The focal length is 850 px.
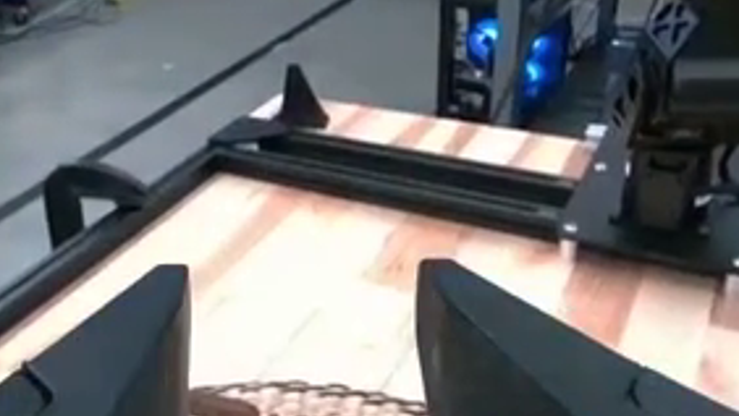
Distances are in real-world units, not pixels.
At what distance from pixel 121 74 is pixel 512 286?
2920mm

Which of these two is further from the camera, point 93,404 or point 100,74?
point 100,74

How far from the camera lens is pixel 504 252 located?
25.73 inches

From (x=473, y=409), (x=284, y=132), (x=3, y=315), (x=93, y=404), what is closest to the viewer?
(x=93, y=404)

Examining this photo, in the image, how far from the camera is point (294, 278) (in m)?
0.620

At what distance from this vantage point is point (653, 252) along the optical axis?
0.619 m

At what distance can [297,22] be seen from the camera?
387.5cm

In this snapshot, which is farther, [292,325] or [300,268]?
[300,268]

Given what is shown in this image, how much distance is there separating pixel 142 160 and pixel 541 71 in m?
1.207

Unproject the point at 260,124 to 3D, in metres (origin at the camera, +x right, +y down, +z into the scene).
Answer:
(-0.106, -0.081, 0.810)

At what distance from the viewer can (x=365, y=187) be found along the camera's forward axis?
71.8 centimetres

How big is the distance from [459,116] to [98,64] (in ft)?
5.345

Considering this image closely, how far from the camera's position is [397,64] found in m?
3.328

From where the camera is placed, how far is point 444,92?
103.48 inches

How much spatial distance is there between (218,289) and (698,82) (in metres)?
0.339

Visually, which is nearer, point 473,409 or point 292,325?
point 473,409

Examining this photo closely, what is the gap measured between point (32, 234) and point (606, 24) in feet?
6.727

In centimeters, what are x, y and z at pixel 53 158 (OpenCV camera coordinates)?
(-101.3, -15.8, 260.5)

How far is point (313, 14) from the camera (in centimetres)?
396.0

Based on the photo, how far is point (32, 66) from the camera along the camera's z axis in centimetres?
335.4

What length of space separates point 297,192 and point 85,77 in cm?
279.6

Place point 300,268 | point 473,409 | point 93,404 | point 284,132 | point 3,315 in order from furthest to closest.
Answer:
point 284,132 > point 300,268 > point 3,315 > point 473,409 > point 93,404

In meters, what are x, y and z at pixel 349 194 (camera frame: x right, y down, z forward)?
(-0.019, -0.012, 0.722)
